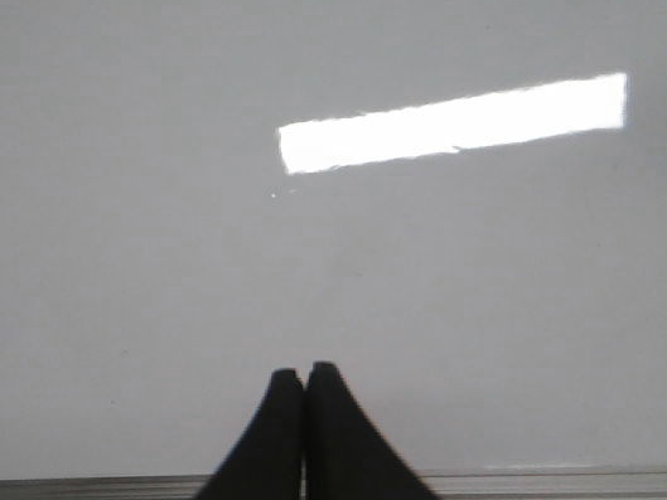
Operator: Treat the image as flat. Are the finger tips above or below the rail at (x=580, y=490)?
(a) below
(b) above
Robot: (b) above
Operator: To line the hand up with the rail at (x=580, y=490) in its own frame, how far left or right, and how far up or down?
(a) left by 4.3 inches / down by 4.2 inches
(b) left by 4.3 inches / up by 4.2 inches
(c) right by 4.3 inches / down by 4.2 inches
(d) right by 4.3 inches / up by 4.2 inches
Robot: (c) right by 4.3 inches / down by 4.2 inches
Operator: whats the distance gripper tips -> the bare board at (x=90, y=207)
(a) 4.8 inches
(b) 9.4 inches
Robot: (b) 9.4 inches
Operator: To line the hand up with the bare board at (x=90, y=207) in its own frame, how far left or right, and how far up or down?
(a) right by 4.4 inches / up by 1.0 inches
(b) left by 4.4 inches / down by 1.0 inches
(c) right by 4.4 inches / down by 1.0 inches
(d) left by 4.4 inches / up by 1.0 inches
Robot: (b) left by 4.4 inches / down by 1.0 inches
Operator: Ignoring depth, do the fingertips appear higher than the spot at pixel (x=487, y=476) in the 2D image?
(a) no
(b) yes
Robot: (b) yes
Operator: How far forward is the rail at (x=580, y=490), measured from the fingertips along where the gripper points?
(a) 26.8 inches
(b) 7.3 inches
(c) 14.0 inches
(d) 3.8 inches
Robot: (d) 3.8 inches
